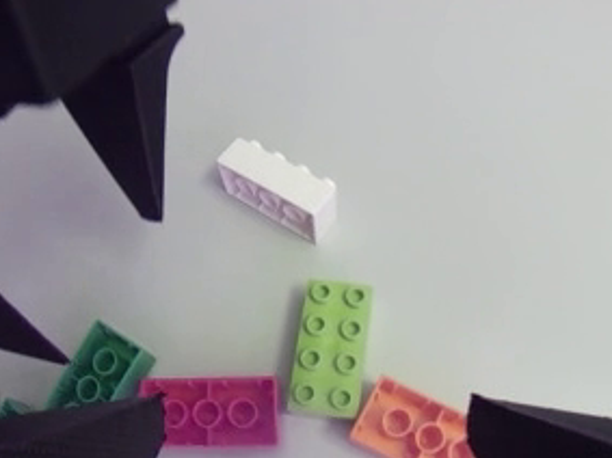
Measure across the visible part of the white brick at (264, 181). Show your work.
Physical size ≈ 6.8 cm
Edge pixels: (219, 158), (334, 218)
Size in pixels = √((334 − 219)² + (218 − 158)²) = 130 px
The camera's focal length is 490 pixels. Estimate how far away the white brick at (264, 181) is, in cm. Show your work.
Distance from the camera = focal length × physical size ÷ size in pixels = 490 × 6.8 ÷ 130 = 25.6 cm
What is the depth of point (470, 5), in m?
0.34
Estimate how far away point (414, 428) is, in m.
0.20
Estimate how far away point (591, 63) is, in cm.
31.5
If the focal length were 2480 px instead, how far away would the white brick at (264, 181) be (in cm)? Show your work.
Distance from the camera = focal length × physical size ÷ size in pixels = 2480 × 6.8 ÷ 130 = 129.7 cm
